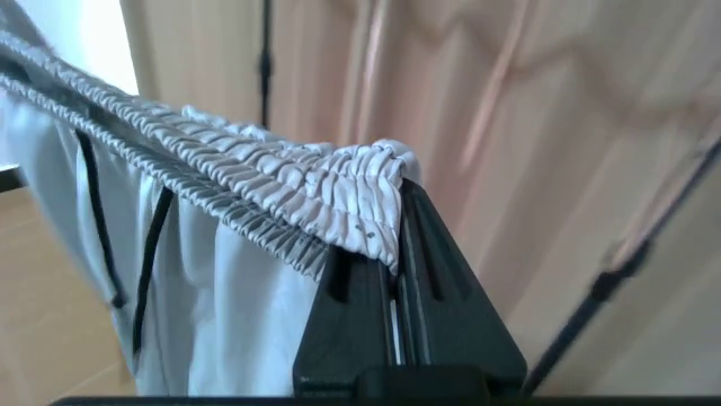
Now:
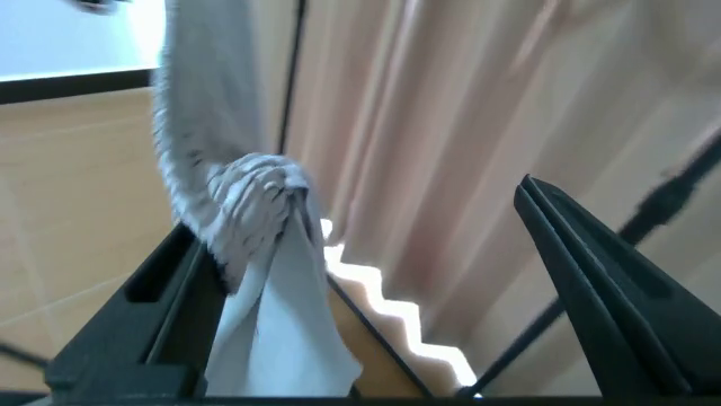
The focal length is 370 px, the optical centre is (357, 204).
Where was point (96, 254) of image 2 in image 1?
[80, 347]
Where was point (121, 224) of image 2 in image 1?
[104, 311]
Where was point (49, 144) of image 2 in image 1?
[24, 236]
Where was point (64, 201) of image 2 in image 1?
[43, 294]
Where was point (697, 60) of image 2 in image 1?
[632, 107]
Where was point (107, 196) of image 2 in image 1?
[88, 282]
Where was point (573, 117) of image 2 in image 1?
[533, 164]
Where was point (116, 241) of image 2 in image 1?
[101, 330]
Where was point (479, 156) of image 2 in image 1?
[451, 206]
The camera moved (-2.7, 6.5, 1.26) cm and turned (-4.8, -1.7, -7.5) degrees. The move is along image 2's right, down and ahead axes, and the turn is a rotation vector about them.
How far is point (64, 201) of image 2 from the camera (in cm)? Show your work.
Match in image 1: (43, 294)
Lens distortion: small
With the camera's turn undone = (43, 294) rotated by (4.8, 1.7, 7.5) degrees = (58, 221)
Disparity in y = 221 - 201 = 20 px
Pixels from centre = 221 - 204 = 17 px
Depth = (focal length * move down - pixels from centre * move ahead) / disparity = (370 * 6.5 - 17 * 1.26) / 20 = (2405 - 21.42) / 20 = 2383.58 / 20 = 119.2 cm
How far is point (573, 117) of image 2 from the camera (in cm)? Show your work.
Match in image 1: (533, 164)
Lens distortion: small
With the camera's turn undone = (533, 164) rotated by (4.8, 1.7, 7.5) degrees = (554, 156)
Disparity in y = 156 - 117 = 39 px
Pixels from centre = 156 - 204 = -48 px
Depth = (focal length * move down - pixels from centre * move ahead) / disparity = (370 * 6.5 - (-48) * 1.26) / 39 = (2405 - (-60.48)) / 39 = 2465.48 / 39 = 63.2 cm
